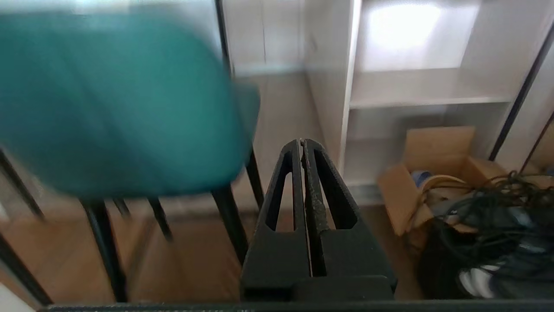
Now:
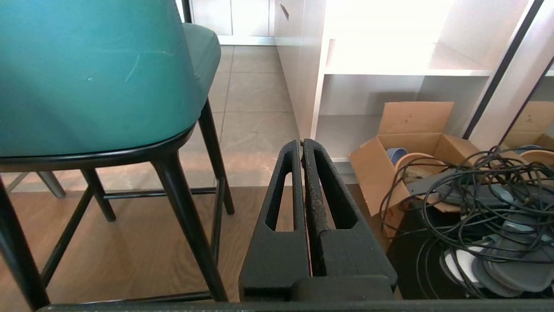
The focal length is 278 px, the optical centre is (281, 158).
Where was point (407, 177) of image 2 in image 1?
[431, 198]
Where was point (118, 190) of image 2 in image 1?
[176, 215]
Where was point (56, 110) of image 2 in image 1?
[160, 170]
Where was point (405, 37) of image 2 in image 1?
[426, 66]
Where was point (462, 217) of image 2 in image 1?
[479, 238]
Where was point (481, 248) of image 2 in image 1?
[496, 267]
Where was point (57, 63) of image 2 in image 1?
[165, 143]
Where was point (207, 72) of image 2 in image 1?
[252, 125]
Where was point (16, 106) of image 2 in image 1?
[138, 169]
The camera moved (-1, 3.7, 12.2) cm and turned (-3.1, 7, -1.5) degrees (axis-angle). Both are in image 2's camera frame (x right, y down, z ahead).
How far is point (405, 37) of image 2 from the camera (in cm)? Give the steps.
Same point in image 1: (426, 66)
Lens distortion: small
With the camera's turn undone = (426, 66) rotated by (3.1, -7, 1.5) degrees = (390, 58)
Disparity in y = 58 − 37 = 21 px
Pixels from centre = 58 − 158 = -100 px
Depth = (focal length × move down − pixels from centre × move ahead) / disparity = (278 × 3.7 − (-100) × 12.2) / 21 = (1028.6 − (-1220)) / 21 = 2248.6 / 21 = 107.1 cm
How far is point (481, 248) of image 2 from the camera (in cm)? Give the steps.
Same point in image 1: (496, 267)
Lens distortion: small
With the camera's turn undone = (496, 267) rotated by (3.1, -7, 1.5) degrees = (440, 247)
Disparity in x = 440 − 481 = -41 px
Pixels from centre = 440 − 281 = 159 px
Depth = (focal length × move right − pixels from centre × move ahead) / disparity = (278 × (-1) − 159 × 12.2) / (-41) = (-278 − 1939.8) / (-41) = -2217.8 / (-41) = 54.1 cm
